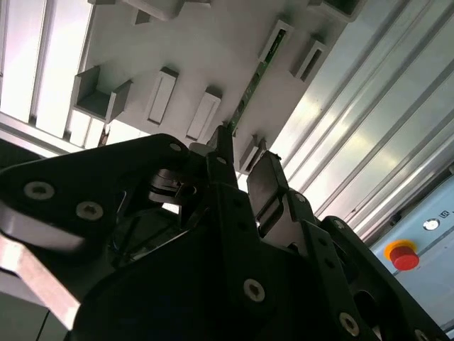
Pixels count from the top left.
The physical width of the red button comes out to 2.7cm.
